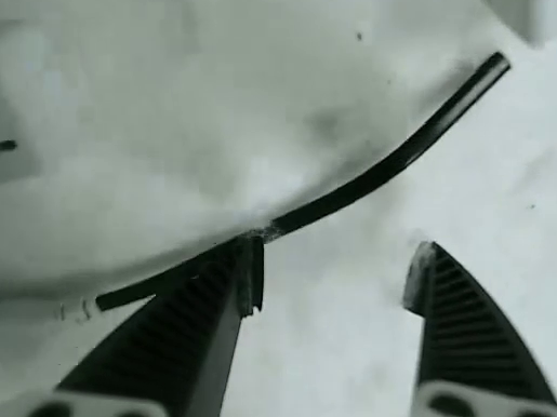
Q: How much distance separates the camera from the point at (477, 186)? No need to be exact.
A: 14 centimeters
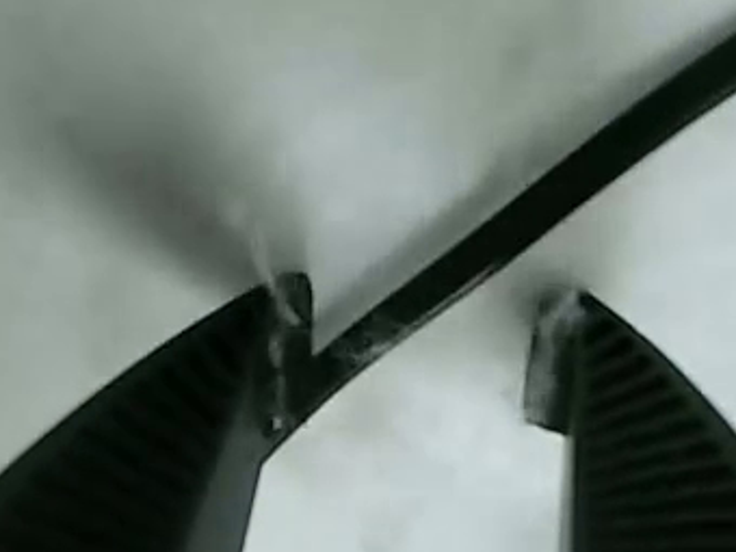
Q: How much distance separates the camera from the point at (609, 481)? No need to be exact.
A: 10 centimeters
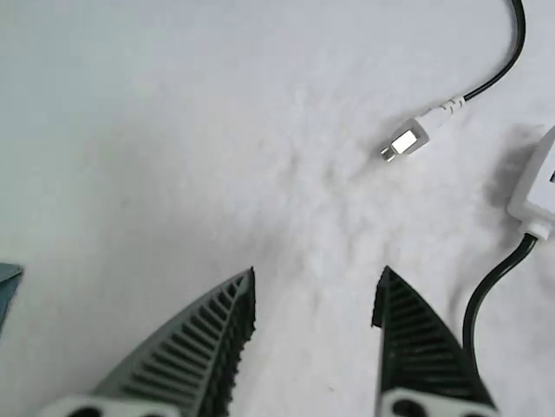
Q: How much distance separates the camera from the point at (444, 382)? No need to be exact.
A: 8 centimeters
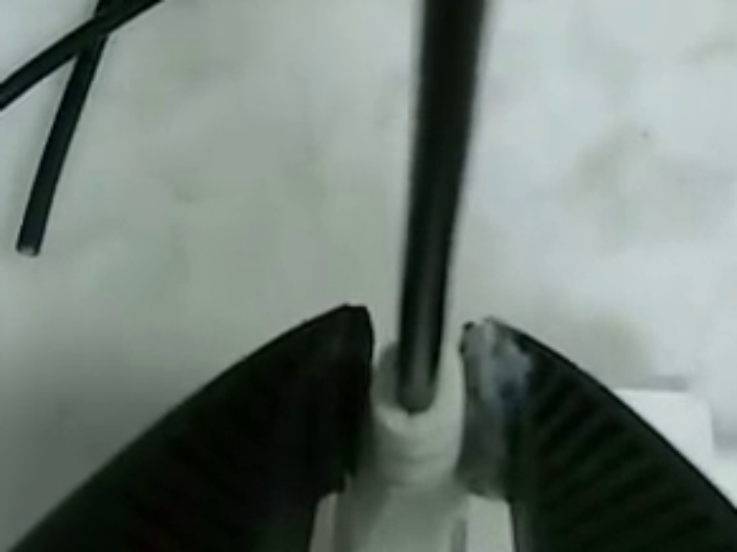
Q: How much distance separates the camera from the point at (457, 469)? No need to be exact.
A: 13 centimeters
